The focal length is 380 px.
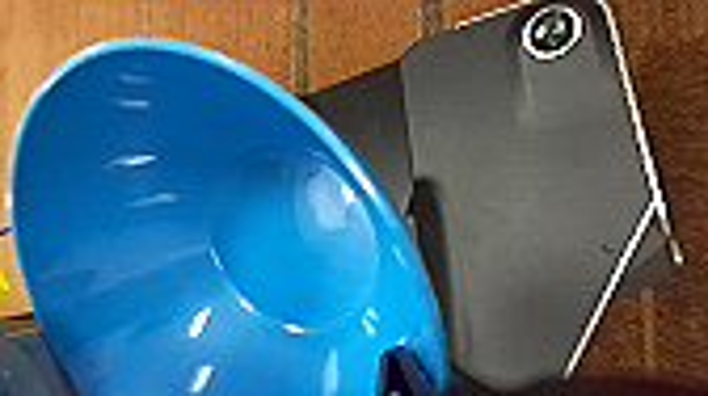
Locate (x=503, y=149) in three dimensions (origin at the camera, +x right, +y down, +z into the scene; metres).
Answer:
(0.163, -0.053, 0.414)

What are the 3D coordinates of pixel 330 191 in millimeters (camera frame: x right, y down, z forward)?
(-9, -3, 156)

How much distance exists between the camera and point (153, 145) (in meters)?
0.15

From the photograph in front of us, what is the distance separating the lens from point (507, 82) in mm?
418

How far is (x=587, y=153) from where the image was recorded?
14.67 inches

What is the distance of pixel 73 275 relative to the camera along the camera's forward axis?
165 millimetres

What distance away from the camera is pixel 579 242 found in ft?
1.20

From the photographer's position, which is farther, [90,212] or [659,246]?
[659,246]

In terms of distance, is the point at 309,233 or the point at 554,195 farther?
the point at 554,195

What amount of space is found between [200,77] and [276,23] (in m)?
0.93

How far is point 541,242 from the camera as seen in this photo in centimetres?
38.3

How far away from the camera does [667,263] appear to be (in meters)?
0.36

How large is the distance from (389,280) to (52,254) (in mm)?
141

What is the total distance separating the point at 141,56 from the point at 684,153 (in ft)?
2.37

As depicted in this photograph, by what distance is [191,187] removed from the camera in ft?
0.57

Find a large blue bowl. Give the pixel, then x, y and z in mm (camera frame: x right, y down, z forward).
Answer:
(212, 233), at (-68, 18, 186)

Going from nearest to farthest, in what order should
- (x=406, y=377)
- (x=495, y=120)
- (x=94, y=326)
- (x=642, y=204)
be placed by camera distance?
1. (x=406, y=377)
2. (x=94, y=326)
3. (x=642, y=204)
4. (x=495, y=120)

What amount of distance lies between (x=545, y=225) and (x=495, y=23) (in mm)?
237
